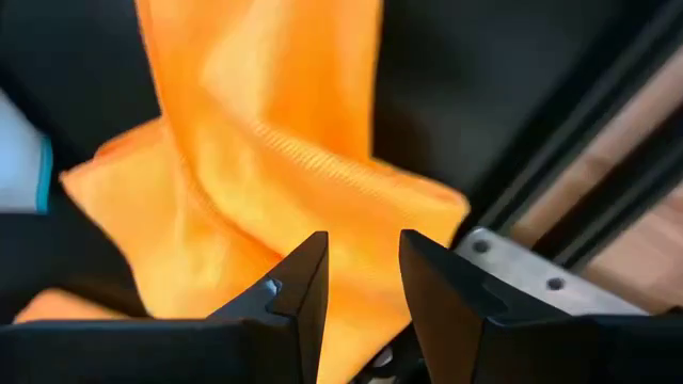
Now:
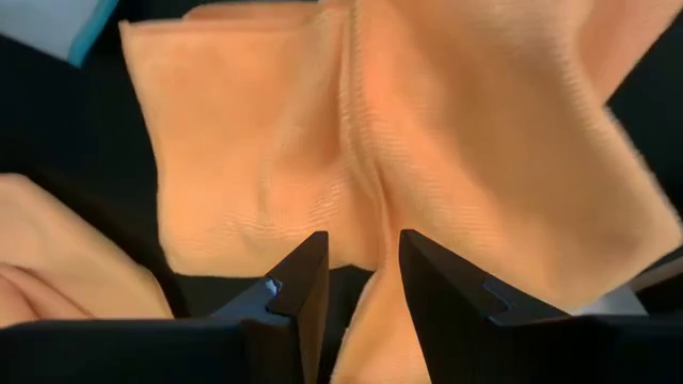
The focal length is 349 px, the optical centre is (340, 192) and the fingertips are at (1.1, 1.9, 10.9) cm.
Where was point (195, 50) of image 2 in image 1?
[108, 177]
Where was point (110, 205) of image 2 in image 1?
[114, 292]
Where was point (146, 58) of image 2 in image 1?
[83, 193]
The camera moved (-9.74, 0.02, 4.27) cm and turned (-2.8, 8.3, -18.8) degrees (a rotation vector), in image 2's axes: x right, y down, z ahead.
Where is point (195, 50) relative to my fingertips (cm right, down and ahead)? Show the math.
In image 1: (108, 177)
Lens distortion: small
With the camera's turn undone = (108, 177) rotated by (2.8, -8.3, 18.8) degrees = (48, 65)
Shift in x = 48 - 195 = -147 px
Pixels from centre = 48 - 340 = -292 px
Depth = (focal length * move right - pixels from centre * move ahead) / shift = (349 * (-9.74) - (-292) * 4.27) / (-147) = (-3399.26 - (-1246.84)) / (-147) = -2152.42 / (-147) = 14.6 cm
Right of the camera = (x - centre x) * depth / focal length = (195 - 340) * 14.6 / 349 = -6.1 cm
Down from the camera = (y - centre y) * depth / focal length = (50 - 192) * 14.6 / 349 = -5.9 cm
Offset = (right, down, depth) - fingertips = (-6.1, -5.9, 14.6) - (1.1, 1.9, 10.9) = (-7.2, -7.8, 3.7) cm
Would closing now pinch that exact spot? no
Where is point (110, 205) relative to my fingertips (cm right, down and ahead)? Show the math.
In image 1: (114, 292)
Lens distortion: small
With the camera's turn undone = (114, 292) rotated by (2.8, -8.3, 18.8) degrees = (16, 190)
Shift in x = 16 - 110 = -94 px
Pixels from centre = 16 - 340 = -324 px
Depth = (focal length * move right - pixels from centre * move ahead) / shift = (349 * (-9.74) - (-324) * 4.27) / (-94) = (-3399.26 - (-1383.48)) / (-94) = -2015.78 / (-94) = 21.4 cm
Right of the camera ~ -14.3 cm
Down from the camera ~ 0.8 cm
Offset = (right, down, depth) - fingertips = (-14.3, 0.8, 21.4) - (1.1, 1.9, 10.9) = (-15.4, -1.1, 10.5) cm
Would closing now pinch that exact spot? no
